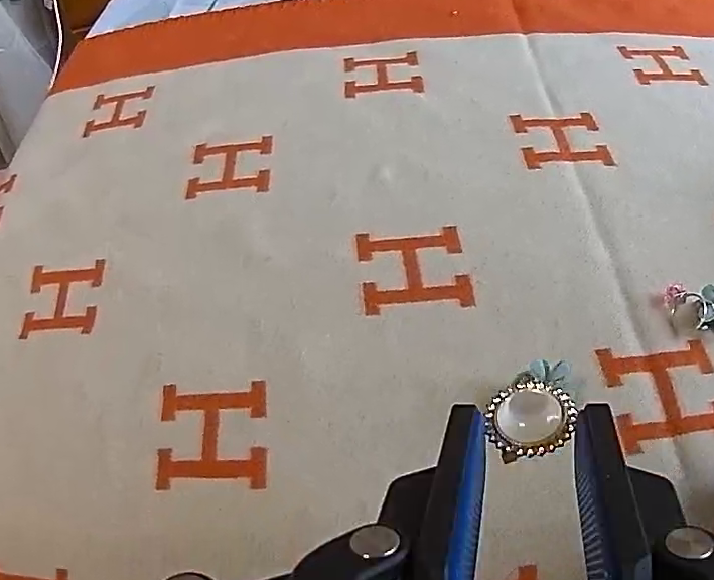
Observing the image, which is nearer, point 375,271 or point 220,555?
point 220,555

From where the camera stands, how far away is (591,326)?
0.763 ft

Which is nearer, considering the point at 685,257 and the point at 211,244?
the point at 685,257

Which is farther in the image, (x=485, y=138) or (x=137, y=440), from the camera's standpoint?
(x=485, y=138)

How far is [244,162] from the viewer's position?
0.321 m

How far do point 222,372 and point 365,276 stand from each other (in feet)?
0.238

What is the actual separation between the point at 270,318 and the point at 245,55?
213 millimetres

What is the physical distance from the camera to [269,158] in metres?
0.320

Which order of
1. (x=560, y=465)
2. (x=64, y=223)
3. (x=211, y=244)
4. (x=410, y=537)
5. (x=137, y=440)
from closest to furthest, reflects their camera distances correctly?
(x=410, y=537) < (x=560, y=465) < (x=137, y=440) < (x=211, y=244) < (x=64, y=223)

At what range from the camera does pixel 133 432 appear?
236 mm

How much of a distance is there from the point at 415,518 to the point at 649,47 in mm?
365

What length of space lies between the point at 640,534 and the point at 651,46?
365 mm

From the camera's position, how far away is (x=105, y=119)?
370 millimetres

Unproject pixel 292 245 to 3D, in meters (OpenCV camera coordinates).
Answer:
(-0.030, -0.020, 0.282)

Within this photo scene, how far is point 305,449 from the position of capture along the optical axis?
0.222 meters

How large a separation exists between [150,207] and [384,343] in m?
0.152

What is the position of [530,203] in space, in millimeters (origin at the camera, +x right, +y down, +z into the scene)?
(79, -40, 276)

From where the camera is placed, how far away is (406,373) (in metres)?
0.234

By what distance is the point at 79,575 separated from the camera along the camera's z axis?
20.3cm

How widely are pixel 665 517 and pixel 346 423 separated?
155mm

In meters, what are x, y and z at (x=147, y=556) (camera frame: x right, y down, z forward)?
(-0.082, 0.096, 0.205)

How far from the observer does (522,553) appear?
0.611 ft

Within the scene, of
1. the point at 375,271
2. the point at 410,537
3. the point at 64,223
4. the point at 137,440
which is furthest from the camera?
the point at 64,223
